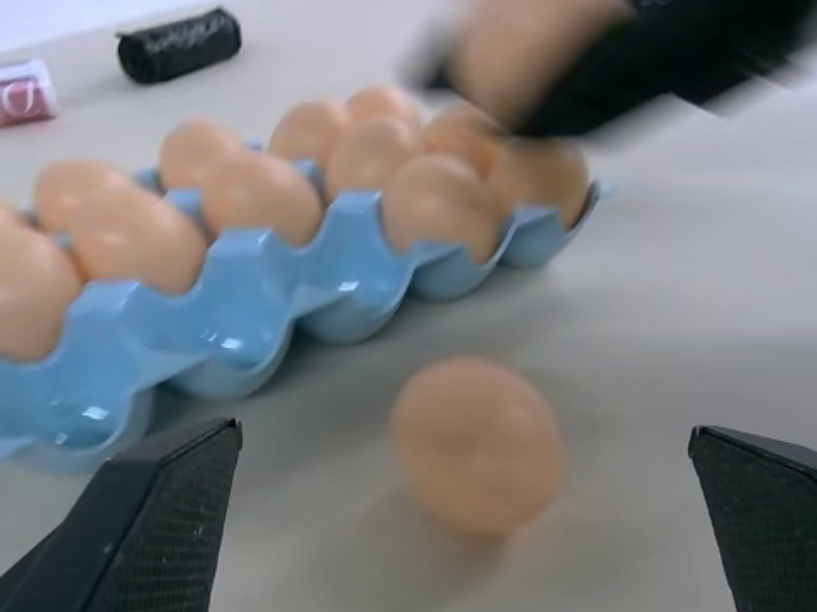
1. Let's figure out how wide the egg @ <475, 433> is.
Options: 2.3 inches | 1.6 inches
1.6 inches
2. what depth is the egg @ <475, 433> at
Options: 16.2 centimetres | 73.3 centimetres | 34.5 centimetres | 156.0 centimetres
16.2 centimetres
